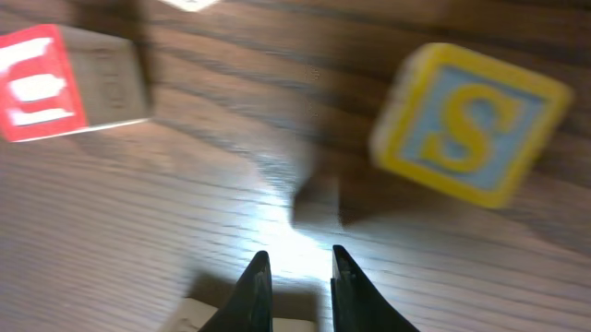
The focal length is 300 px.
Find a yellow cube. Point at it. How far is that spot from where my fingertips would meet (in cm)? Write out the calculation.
Where the fingertips would meet: pixel (292, 274), depth ≈ 9.5 cm
Yellow cube: pixel (473, 113), depth ≈ 6.5 cm
Ahead = object depth − fingertip depth = 6.5 − 9.5 = -3.0 cm
Right of the fingertips ≈ 4.0 cm
Down from the fingertips ≈ -4.6 cm
Straight-line distance = √(ahead² + right² + down²) = √((-3.0)² + 4.0² + (-4.6)²) = 6.8 cm
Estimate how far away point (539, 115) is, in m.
0.062
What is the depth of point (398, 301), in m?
0.112
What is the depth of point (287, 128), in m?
0.106
